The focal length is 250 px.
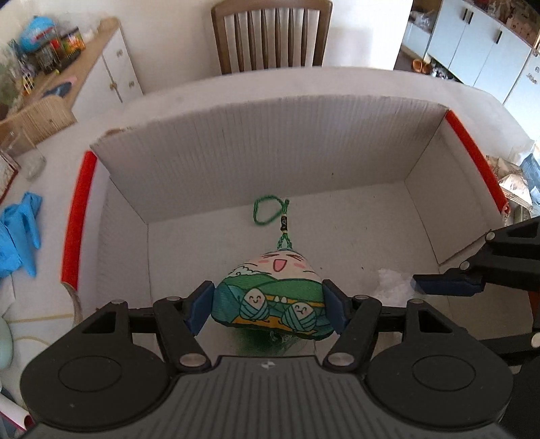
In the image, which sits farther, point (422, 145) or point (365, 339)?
point (422, 145)

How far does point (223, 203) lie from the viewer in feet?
0.747

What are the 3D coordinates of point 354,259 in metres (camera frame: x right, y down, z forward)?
(0.077, 0.031, 0.212)

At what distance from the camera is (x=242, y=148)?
177mm

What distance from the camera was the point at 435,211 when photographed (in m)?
0.197

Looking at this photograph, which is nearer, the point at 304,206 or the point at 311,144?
the point at 311,144

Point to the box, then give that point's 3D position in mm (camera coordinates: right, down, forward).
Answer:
(236,152), at (-22, -53, 179)

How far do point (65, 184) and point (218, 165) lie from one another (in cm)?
24.6

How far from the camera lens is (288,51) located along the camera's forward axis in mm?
849

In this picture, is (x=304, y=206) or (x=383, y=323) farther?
(x=304, y=206)

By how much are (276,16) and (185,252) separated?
0.949 m

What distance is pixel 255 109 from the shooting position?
0.494ft

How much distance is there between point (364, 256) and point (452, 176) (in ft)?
0.352

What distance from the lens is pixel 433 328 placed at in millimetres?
72

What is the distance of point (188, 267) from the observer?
0.691 feet

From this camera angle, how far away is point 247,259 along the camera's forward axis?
0.702 feet

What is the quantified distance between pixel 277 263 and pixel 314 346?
8.3 centimetres

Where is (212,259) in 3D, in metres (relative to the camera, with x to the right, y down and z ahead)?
(-0.047, 0.030, 0.214)
